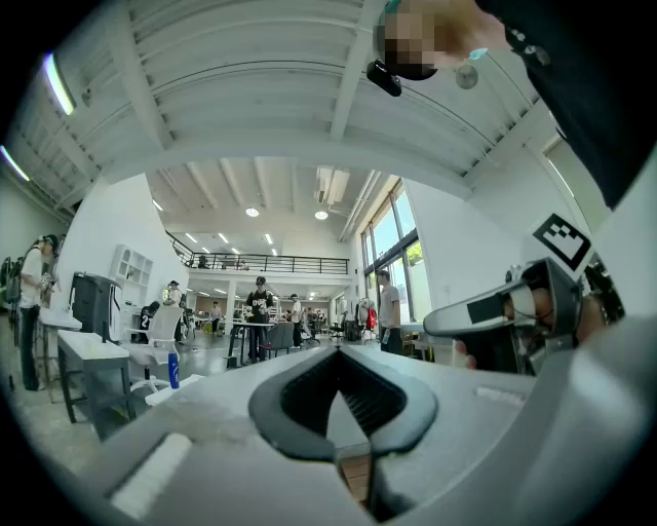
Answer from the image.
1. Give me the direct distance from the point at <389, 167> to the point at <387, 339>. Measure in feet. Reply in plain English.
Roughly 6.7 feet.
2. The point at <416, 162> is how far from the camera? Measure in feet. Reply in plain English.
I'd estimate 4.4 feet.
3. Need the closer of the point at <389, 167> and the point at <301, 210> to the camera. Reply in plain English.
Looks like the point at <389, 167>.
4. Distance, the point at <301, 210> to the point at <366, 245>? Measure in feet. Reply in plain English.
Somewhere around 10.9 feet.
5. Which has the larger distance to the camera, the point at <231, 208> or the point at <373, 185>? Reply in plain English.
The point at <231, 208>, it's more distant.
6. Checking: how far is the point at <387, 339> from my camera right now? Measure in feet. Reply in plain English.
Its depth is about 6.2 feet.
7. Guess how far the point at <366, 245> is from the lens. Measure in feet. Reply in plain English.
The depth is 19.4 feet.
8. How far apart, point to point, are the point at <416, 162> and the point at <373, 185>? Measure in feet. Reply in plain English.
They're about 10.3 feet apart.
